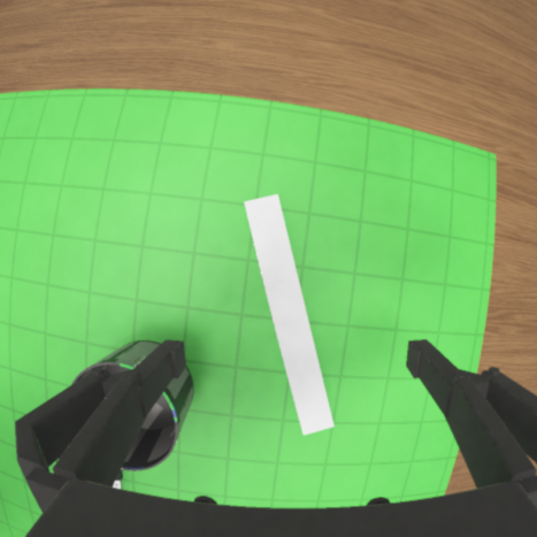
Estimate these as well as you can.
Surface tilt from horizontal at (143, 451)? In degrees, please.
About 90 degrees.
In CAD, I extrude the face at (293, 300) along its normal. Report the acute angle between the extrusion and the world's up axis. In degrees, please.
About 0 degrees.
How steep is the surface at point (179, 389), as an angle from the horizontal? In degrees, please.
About 89 degrees.
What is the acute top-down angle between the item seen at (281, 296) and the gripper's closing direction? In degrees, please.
About 76 degrees.
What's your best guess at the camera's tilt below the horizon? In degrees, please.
About 87 degrees.
